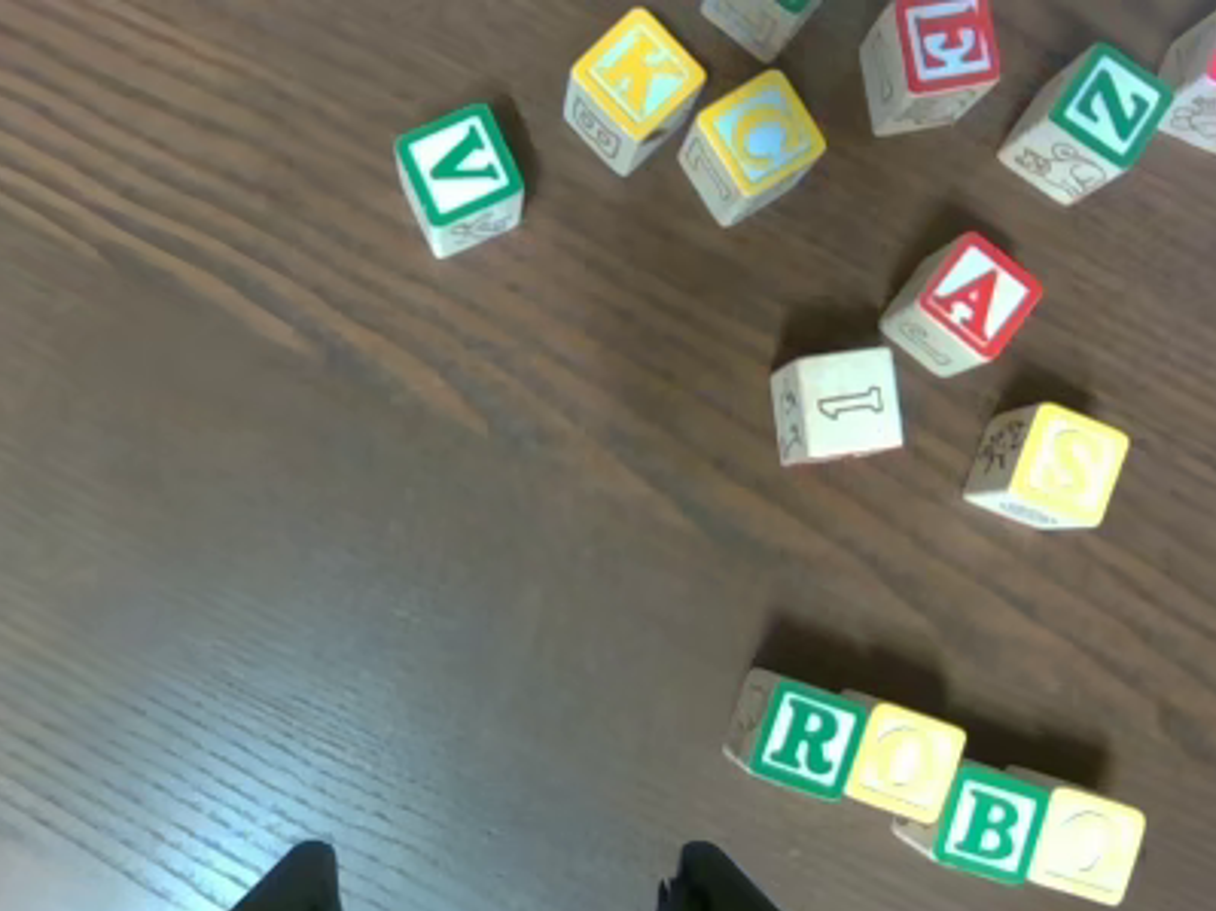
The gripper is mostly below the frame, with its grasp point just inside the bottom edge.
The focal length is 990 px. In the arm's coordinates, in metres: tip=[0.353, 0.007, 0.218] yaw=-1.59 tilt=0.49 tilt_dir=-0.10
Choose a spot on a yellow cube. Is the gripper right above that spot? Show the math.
Yellow cube: pixel (1092, 827)
Spot straight below the gripper: (462, 672)
Error right in the picture ≈ 0.190 m
Error up in the picture ≈ -0.042 m
Picture right, in the arm's axes = (cos(yaw), sin(yaw)) = (cos(-1.59), sin(-1.59)) = (-0.019, -1.000)
Picture up, in the arm's axes = (-sin(yaw), cos(yaw)) = (1.000, -0.019)
Move = error right × picture right + error up × picture up = 0.190 × (-0.019, -1.000) + (-0.042) × (1.000, -0.019) = (-0.046, -0.189) m
Target = tip + move = (0.353, 0.007) + (-0.046, -0.189) = (0.307, -0.182) m
Distance to move = √((-0.046)² + (-0.189)²) = 0.195 m
Lined up (within 0.02 m)? 0.195 ≥ 0.02, so no
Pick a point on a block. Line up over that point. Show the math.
Block: pixel (754, 141)
Spot straight below the gripper: (462, 672)
Error right in the picture ≈ 0.085 m
Error up in the picture ≈ 0.162 m
Picture right, in the arm's axes = (cos(yaw), sin(yaw)) = (cos(-1.59), sin(-1.59)) = (-0.019, -1.000)
Picture up, in the arm's axes = (-sin(yaw), cos(yaw)) = (1.000, -0.019)
Move = error right × picture right + error up × picture up = 0.085 × (-0.019, -1.000) + 0.162 × (1.000, -0.019) = (0.160, -0.088) m
Target = tip + move = (0.353, 0.007) + (0.160, -0.088) = (0.513, -0.081) m
Distance to move = √(0.160² + (-0.088)²) = 0.183 m
Already lined up (within 0.02 m)? 0.183 ≥ 0.02, so no
